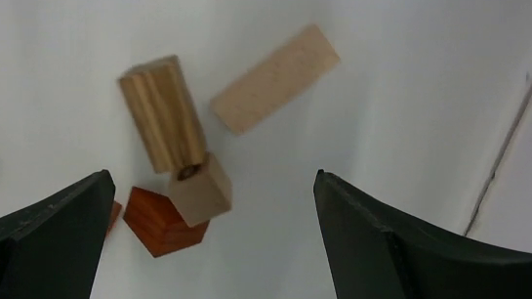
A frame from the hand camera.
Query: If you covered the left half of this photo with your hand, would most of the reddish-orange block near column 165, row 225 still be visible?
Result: no
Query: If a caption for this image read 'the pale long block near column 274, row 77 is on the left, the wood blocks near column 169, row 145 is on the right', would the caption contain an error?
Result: yes
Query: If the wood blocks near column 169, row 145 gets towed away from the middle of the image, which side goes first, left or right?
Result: left
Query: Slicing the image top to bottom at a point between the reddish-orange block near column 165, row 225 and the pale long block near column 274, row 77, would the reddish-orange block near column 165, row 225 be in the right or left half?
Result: left
